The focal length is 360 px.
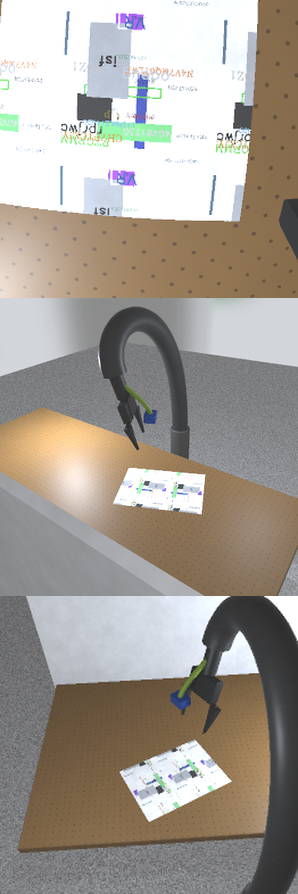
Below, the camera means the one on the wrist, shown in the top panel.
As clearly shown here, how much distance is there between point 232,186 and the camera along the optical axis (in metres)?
0.29

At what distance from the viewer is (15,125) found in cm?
28.5

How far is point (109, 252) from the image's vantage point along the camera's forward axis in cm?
31.0

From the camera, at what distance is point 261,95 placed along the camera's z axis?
278 millimetres
